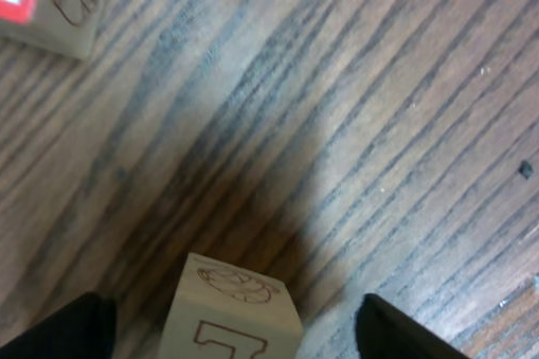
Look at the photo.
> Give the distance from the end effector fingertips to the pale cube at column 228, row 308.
Estimated at 0.7 in.
